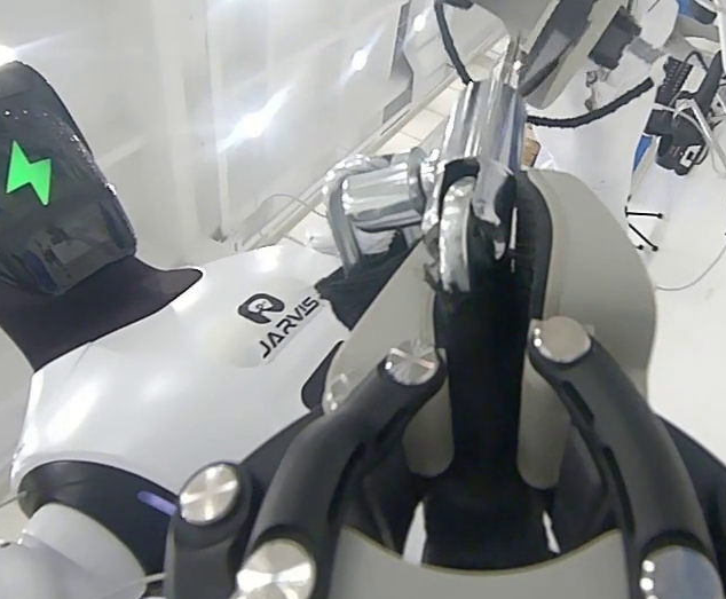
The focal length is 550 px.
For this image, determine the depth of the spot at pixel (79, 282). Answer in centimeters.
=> 54.1 cm
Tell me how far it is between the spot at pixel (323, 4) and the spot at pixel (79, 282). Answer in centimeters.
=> 510.3 cm
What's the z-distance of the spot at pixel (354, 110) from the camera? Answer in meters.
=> 5.957 m
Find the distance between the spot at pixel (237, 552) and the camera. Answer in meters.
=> 0.077 m
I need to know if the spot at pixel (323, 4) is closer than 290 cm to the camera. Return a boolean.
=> false
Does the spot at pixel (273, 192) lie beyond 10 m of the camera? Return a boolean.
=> false
